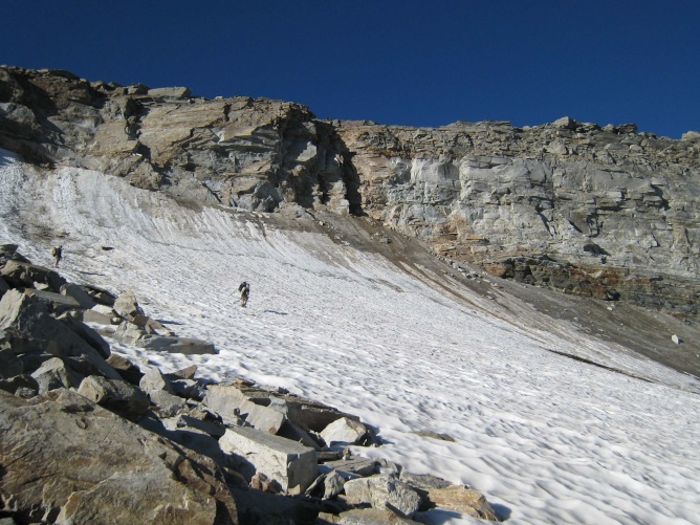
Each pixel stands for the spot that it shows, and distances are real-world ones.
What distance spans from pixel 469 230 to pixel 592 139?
14.9m

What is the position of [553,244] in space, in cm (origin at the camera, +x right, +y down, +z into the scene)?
(1483, -129, 3937)

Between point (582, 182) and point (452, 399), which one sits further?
point (582, 182)

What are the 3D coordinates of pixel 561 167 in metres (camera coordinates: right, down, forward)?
(16.81, -7.58, 43.24)

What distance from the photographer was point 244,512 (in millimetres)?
3020

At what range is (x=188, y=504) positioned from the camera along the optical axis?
263 cm

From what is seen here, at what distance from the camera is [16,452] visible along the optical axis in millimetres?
2683

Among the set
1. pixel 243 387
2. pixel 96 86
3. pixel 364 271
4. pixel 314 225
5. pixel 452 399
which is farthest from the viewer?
pixel 96 86

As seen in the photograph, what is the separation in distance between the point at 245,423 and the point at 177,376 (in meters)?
1.95

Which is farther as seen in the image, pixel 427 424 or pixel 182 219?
pixel 182 219

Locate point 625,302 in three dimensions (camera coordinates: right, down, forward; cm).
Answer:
(1835, 266, 3590)

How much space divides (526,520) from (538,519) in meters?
0.13

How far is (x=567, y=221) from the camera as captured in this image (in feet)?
133

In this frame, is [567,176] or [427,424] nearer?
[427,424]

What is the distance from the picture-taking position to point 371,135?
46033mm

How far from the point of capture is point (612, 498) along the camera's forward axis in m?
5.09

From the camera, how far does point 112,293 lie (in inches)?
524

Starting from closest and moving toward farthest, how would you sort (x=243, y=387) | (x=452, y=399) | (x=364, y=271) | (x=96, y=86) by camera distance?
(x=243, y=387)
(x=452, y=399)
(x=364, y=271)
(x=96, y=86)

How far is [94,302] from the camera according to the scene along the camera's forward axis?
10225 millimetres

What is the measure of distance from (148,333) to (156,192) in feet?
95.1

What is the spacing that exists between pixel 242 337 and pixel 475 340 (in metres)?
9.08

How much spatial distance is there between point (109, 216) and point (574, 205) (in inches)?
1279

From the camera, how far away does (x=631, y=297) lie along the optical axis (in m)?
36.3
